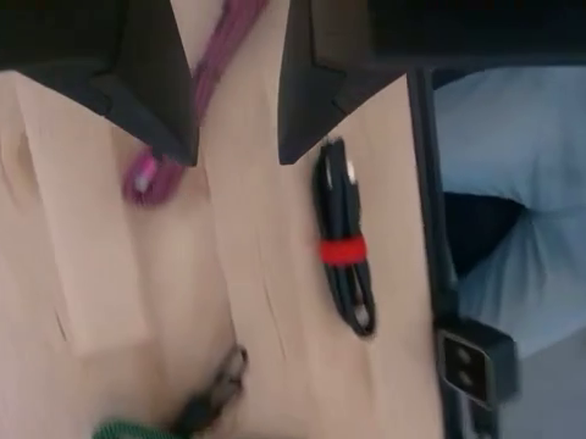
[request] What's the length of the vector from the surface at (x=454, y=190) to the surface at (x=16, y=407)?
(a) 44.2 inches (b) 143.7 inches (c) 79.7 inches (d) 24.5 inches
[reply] d
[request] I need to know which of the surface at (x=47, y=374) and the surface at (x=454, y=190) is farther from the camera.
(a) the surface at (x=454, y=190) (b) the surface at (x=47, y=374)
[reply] a
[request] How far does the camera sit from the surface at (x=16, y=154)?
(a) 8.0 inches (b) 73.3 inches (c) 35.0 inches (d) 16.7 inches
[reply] a
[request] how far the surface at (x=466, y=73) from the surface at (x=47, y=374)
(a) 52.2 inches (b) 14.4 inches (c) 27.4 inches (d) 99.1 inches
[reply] c
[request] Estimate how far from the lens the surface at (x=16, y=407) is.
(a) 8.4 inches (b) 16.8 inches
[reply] a
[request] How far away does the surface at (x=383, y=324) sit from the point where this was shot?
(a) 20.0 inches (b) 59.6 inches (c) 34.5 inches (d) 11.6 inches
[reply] d
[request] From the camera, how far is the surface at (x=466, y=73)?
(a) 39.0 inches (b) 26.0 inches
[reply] b
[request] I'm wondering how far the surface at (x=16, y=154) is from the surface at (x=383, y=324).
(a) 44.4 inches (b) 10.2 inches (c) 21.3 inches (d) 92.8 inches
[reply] b
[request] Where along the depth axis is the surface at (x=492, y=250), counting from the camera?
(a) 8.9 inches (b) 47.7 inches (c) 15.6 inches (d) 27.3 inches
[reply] d
